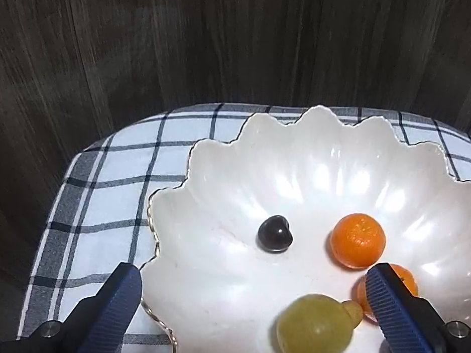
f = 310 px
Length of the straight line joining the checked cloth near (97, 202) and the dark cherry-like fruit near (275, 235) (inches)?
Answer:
6.9 inches
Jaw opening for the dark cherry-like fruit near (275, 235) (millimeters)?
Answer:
28 millimeters
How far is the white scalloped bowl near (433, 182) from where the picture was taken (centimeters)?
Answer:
25.8 centimeters
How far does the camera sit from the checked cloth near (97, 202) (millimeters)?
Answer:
275 millimeters
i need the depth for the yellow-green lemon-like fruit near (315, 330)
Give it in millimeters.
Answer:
164 millimeters
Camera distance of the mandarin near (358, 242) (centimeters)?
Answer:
22.0 centimeters
